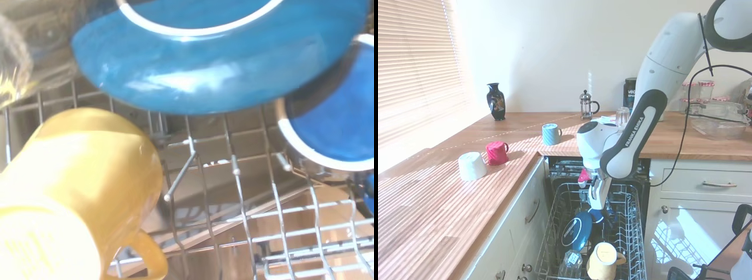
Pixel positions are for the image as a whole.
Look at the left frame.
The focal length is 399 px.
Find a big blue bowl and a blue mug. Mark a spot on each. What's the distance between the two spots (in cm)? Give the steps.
Big blue bowl: at (213, 47), depth ≈ 23.1 cm
Blue mug: at (353, 117), depth ≈ 24.1 cm
Difference in the image plane ≈ 9.3 cm
Depth difference = 24.1 − 23.1 = 1.0 cm
Straight-line distance = √(difference in the image plane² + depth difference²) = √(9.3² + 1.0²) = 9.4 cm
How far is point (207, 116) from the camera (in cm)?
35.2
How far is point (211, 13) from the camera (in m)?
0.24
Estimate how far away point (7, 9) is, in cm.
25.9
